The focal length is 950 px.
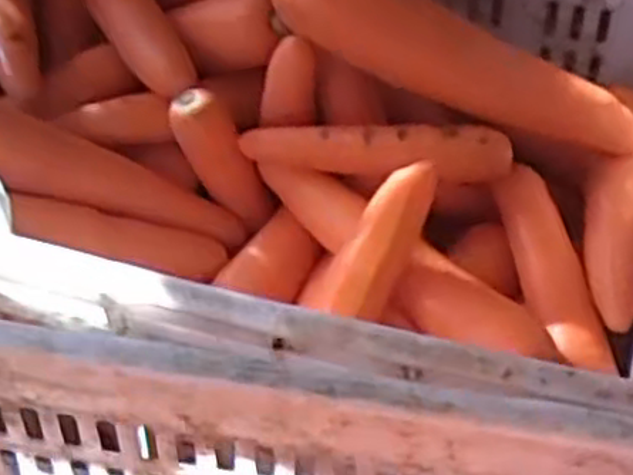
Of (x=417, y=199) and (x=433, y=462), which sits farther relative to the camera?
(x=417, y=199)

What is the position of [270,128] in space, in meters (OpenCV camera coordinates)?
(-0.029, -0.070, 0.607)

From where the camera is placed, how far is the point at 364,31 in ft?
1.914

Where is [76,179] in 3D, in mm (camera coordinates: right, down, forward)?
(-145, -35, 568)

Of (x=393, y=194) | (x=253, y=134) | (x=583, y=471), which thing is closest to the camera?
(x=583, y=471)

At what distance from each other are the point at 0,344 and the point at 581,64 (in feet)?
1.517

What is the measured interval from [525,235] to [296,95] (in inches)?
6.56

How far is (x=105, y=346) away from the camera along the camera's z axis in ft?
1.159

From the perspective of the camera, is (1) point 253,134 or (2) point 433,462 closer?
(2) point 433,462

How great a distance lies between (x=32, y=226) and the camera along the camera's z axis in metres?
0.553

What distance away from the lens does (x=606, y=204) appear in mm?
601

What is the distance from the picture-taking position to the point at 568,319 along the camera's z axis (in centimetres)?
55.5

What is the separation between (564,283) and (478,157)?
9.3 centimetres

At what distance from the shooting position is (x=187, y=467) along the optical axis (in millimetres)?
390

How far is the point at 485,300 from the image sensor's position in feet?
1.835

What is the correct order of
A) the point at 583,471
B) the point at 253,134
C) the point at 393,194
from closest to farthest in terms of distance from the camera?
1. the point at 583,471
2. the point at 393,194
3. the point at 253,134

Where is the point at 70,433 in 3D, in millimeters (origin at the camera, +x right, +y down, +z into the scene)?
(-101, 80, 388)

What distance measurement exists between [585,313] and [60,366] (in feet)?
1.062

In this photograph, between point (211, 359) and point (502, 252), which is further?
point (502, 252)

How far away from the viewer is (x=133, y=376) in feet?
1.143

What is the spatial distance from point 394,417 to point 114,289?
141 millimetres

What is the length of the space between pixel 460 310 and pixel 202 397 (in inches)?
9.24

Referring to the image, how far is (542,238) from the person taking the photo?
578 millimetres
